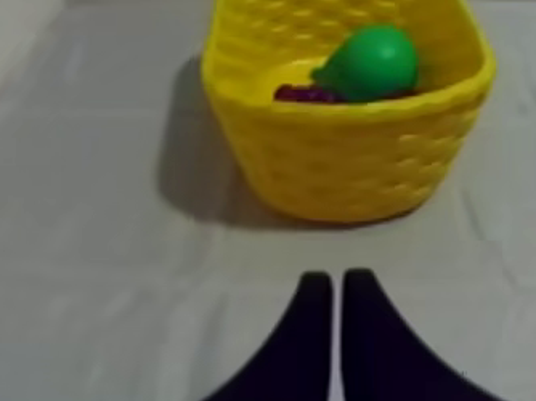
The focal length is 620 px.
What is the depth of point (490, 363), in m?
0.35
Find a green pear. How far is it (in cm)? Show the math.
Pixel: (373, 61)
Edges: (311, 75), (417, 54)
Apparent size = sqrt((417 - 311)**2 + (75 - 54)**2) = 108 px
Physical size ~ 9.5 cm
Distance = focal length * physical size / apparent size = 620 * 9.5 / 108 = 54.5 cm
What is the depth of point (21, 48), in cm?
63.7
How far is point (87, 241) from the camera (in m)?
0.44
